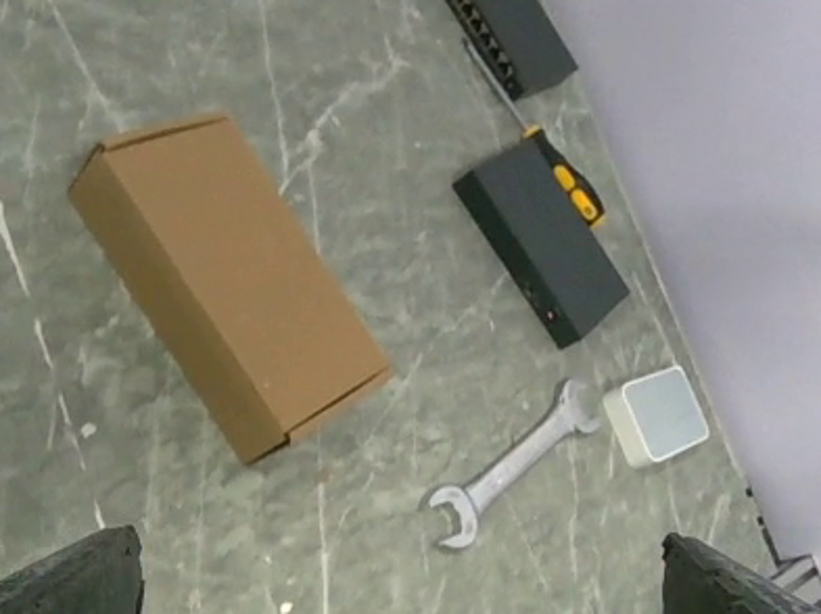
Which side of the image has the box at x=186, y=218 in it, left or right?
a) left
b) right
a) left
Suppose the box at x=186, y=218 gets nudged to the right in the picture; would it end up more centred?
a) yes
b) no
a) yes
